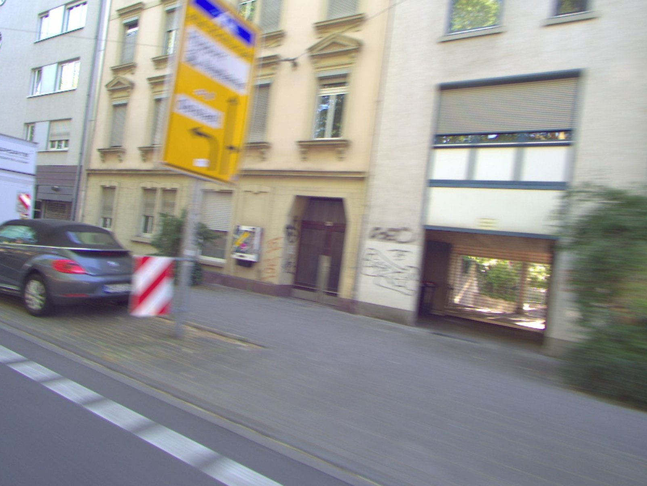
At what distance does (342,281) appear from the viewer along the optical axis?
10839 millimetres

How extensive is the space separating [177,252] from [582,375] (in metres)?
10.2

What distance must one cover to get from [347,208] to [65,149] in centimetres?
1500

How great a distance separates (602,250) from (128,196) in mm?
15285

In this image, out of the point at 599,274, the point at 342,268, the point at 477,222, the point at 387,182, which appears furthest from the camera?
the point at 342,268

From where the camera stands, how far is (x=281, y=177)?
12.1 metres

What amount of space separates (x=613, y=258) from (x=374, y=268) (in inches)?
207

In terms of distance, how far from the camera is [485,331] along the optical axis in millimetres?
11071

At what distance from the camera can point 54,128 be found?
18.7 metres

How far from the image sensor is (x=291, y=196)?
11.8 metres

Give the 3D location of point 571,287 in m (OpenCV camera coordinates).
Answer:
(4.19, 0.72, 6.96)

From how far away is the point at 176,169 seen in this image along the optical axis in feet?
17.7

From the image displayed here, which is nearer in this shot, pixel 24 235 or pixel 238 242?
pixel 24 235

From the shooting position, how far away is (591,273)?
21.4 feet

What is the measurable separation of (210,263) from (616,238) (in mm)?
10620

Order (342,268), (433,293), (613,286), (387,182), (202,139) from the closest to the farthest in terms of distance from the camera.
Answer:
(202,139)
(613,286)
(387,182)
(342,268)
(433,293)

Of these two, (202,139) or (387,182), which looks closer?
(202,139)

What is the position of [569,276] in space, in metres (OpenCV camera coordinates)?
(4.15, 0.54, 6.99)

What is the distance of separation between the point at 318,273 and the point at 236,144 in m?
6.47

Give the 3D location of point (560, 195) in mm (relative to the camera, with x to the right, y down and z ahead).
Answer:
(4973, -962, 8723)

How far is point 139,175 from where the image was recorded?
15305 millimetres

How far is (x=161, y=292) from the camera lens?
5172mm
